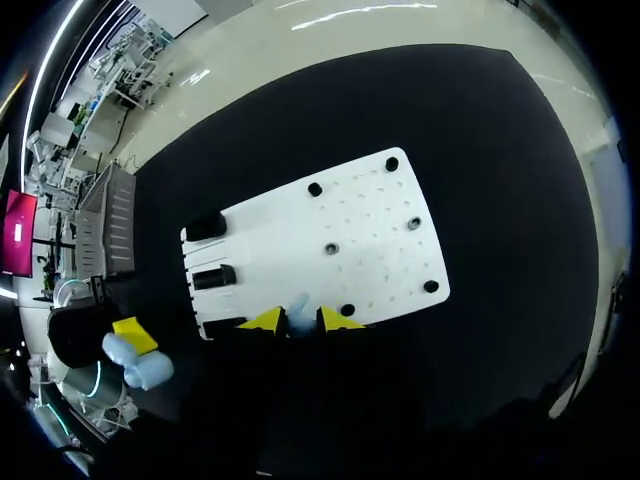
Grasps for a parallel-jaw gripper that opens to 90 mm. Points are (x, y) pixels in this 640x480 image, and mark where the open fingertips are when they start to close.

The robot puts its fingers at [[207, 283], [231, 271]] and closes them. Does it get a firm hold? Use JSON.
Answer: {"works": false, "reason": "too_narrow"}

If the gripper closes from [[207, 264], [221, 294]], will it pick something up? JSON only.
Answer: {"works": true}

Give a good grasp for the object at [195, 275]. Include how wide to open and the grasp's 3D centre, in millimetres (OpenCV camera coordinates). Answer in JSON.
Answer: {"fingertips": [[215, 260], [223, 295]], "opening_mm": 42, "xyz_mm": [-102, 51, 225]}

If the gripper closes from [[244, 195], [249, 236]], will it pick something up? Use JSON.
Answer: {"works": false, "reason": "misses"}

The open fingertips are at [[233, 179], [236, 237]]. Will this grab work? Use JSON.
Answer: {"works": false, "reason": "slips"}

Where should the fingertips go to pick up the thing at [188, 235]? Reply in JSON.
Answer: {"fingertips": [[217, 198], [221, 255]]}

